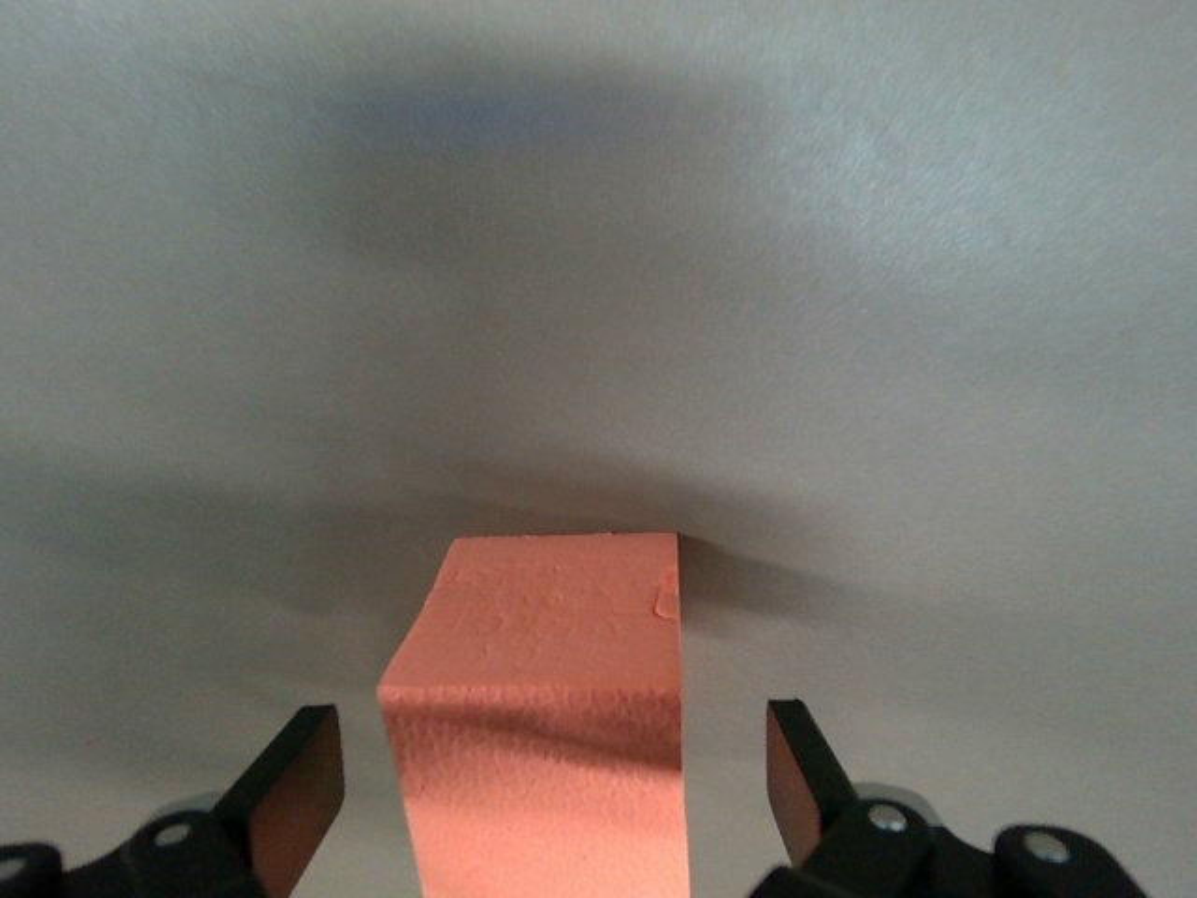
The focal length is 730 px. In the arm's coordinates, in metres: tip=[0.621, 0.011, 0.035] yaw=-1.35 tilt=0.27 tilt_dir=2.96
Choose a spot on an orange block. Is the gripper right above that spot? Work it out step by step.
Orange block: pixel (545, 719)
Where the gripper would land: (555, 715)
Gap right in the image ~ 0.002 m
Gap up in the image ~ 0.018 m
Image right, in the arm's axes = (cos(yaw), sin(yaw)) = (cos(-1.35), sin(-1.35)) = (0.219, -0.976)
Image up, in the arm's axes = (-sin(yaw), cos(yaw)) = (0.976, 0.219)
Move = gap right * image right + gap up * image up = 0.002 * (0.219, -0.976) + 0.018 * (0.976, 0.219) = (0.018, 0.002) m
Goal = tip + move = (0.621, 0.011) + (0.018, 0.002) = (0.639, 0.013) m
Distance to move = sqrt(0.018**2 + 0.002**2) = 0.018 m
Lined up (within 0.02 m)? 0.018 < 0.02, so yes
